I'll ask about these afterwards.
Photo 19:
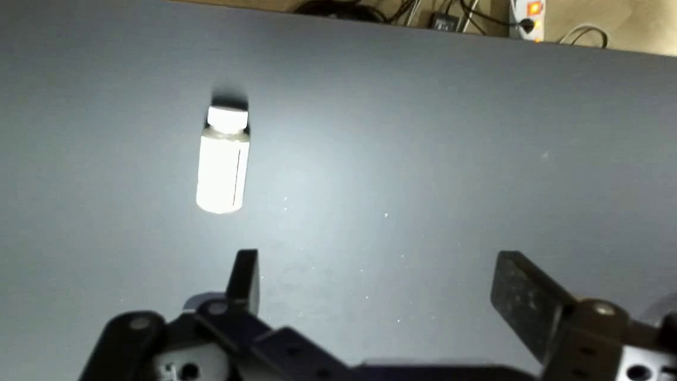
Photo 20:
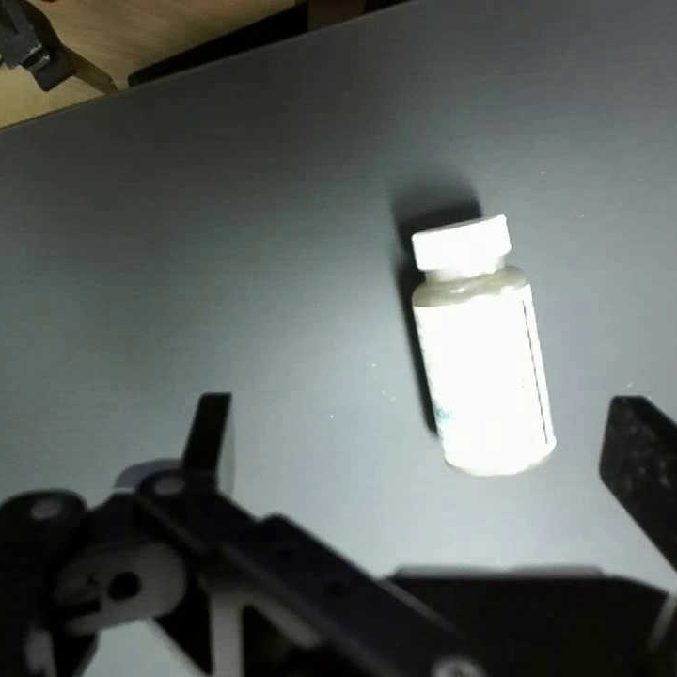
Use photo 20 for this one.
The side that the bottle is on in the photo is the right.
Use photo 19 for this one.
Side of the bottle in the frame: left.
